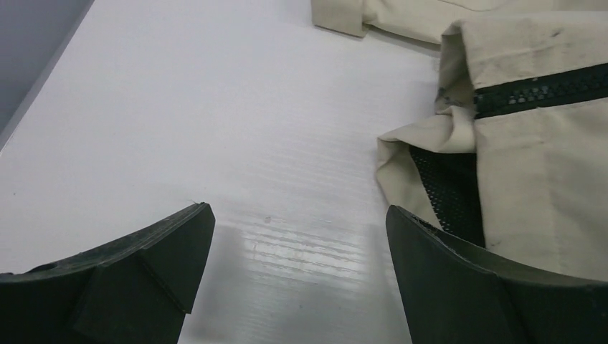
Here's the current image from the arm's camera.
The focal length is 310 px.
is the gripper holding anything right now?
no, there's nothing between its open fingers.
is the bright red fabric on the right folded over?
the fabric on the right is folded over, but it's beige rather than bright red.
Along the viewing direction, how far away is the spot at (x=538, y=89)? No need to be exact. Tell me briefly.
The spot at (x=538, y=89) sits about 13 cm away.
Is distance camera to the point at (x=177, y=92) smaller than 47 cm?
Yes.
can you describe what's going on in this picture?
a pair of black gripper fingers is spread open above a smooth, pale tabletop. on the right there's a folded piece of beige fabric with black textured strips, and more beige fabric shows along the top edge. the left side of the table is mostly empty.
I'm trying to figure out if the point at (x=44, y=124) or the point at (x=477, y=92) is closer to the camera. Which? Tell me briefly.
The point at (x=477, y=92) is closest.
